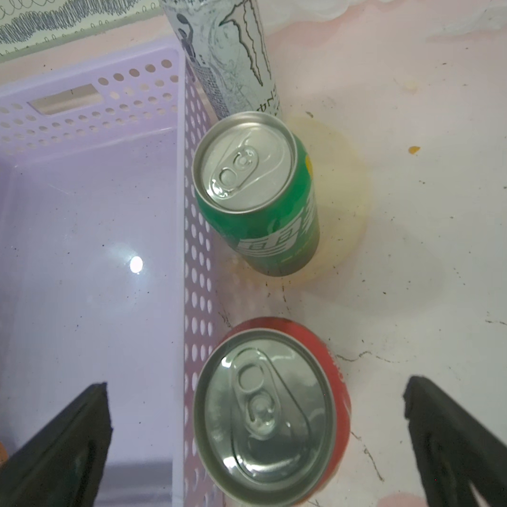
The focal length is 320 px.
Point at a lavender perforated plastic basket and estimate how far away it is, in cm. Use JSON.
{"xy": [40, 285], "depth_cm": 29.7}
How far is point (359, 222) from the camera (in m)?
0.251
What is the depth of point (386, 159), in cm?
26.5
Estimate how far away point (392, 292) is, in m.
0.228
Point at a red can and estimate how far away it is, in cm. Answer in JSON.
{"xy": [270, 397], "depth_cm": 12.0}
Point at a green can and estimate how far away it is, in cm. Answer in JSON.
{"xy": [251, 160], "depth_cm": 15.8}
